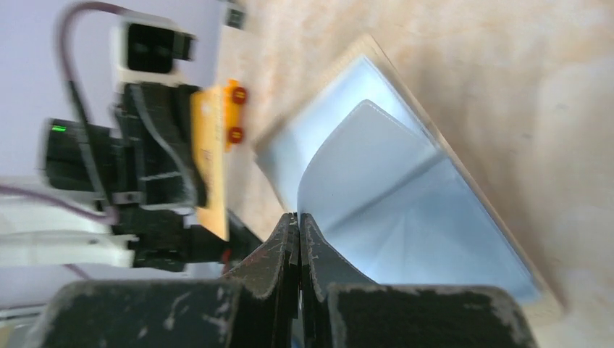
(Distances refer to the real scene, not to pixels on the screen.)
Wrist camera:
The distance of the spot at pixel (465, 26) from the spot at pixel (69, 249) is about 47.9 centimetres.
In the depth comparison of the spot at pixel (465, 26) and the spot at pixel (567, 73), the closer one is the spot at pixel (567, 73).
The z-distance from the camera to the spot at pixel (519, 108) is 15.2 centimetres.
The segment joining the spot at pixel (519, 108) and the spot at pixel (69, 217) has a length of 42.9 centimetres.
